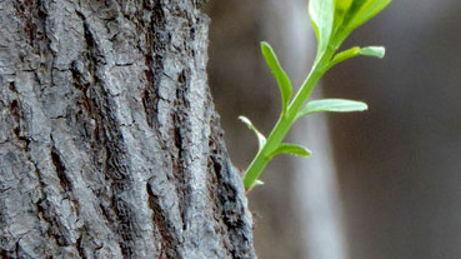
[request] Between the green leaf at (321, 13) and the thin stem at (286, 120), what's the distance? No need to be exact.
[reply] 3 centimeters.
[request] Estimate how far from the lens the green leaf at (321, 13) is. No need to be exact.
[reply] 45 centimeters.
[request] Work out how far the thin stem at (286, 120) is from the camera's viewpoint. No need to be exact.
[reply] 45 centimeters.
[request] camera to the green sprout at (331, 35) distance pls
No need to be exact.
[reply] 45 centimeters.
